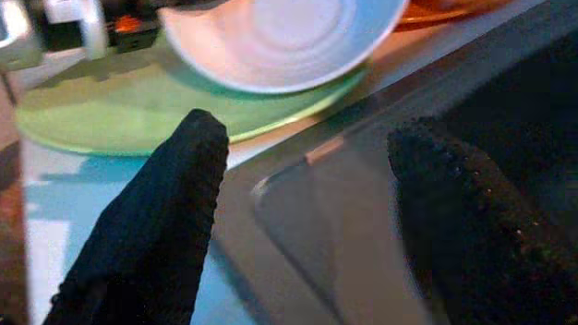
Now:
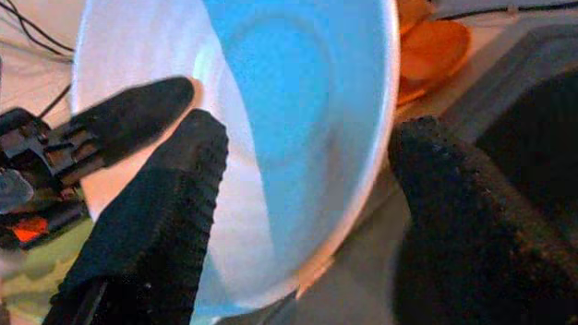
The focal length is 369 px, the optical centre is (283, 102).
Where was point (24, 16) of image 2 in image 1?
out of view
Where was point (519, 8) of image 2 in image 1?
out of view
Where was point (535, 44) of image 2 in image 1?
out of view
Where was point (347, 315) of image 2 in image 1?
[346, 188]
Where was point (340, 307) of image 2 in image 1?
[340, 181]
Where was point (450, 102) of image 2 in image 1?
[487, 28]
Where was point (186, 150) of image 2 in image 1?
on the gripper
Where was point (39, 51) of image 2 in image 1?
out of view
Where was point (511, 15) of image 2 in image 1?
out of view
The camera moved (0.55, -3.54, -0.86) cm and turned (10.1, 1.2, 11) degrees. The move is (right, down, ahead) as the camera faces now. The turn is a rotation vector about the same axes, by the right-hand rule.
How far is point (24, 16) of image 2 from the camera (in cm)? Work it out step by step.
Same point in image 1: out of view, so can't triangulate
Depth ≈ 60.6 cm
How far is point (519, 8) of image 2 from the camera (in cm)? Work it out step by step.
Same point in image 1: out of view, so can't triangulate
Depth ≈ 42.1 cm
